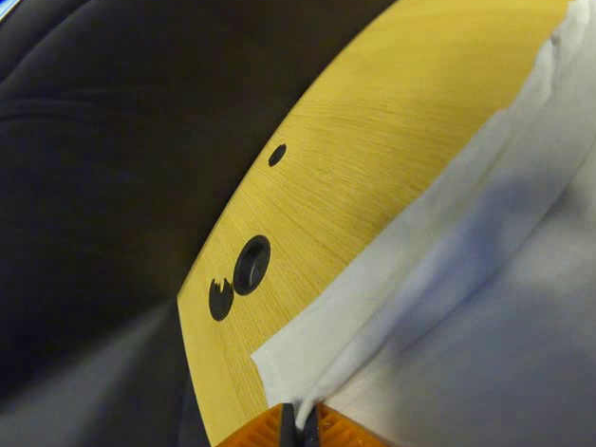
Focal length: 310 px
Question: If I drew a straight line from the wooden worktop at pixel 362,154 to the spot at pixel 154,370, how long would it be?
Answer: 38.9 cm

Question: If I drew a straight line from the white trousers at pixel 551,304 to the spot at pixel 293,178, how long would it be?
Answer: 21.4 cm

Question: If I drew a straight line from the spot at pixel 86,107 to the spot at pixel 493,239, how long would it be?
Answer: 29.2 cm

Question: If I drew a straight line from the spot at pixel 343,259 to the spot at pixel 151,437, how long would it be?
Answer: 41.5 cm

